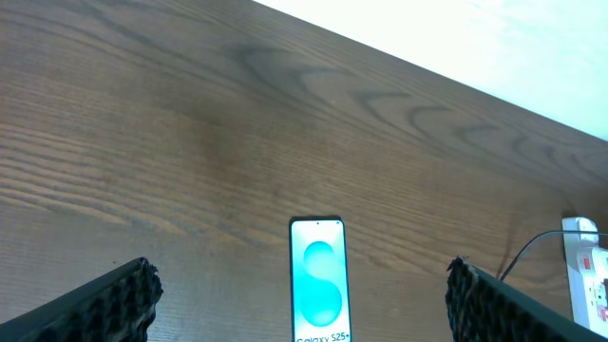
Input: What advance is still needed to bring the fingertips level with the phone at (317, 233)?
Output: Around 25.1 centimeters forward.
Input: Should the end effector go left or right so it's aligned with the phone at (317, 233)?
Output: The answer is right.
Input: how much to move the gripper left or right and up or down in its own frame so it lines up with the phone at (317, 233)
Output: It's 1.4 centimeters right and 17.4 centimeters down.
